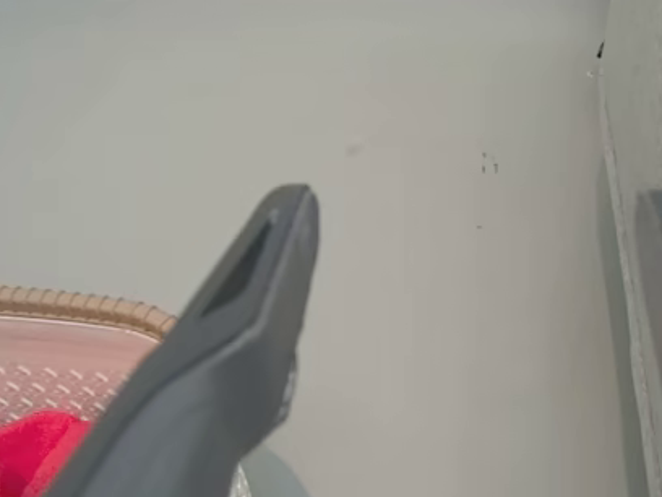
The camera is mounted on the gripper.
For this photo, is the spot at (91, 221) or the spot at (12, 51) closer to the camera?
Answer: the spot at (91, 221)
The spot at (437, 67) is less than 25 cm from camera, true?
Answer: no
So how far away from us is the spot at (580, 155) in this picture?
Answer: 51.9 cm
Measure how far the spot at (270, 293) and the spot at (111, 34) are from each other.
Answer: 60.3 cm
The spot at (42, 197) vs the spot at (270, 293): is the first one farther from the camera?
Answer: yes
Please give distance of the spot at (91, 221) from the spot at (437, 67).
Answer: 26.2 cm
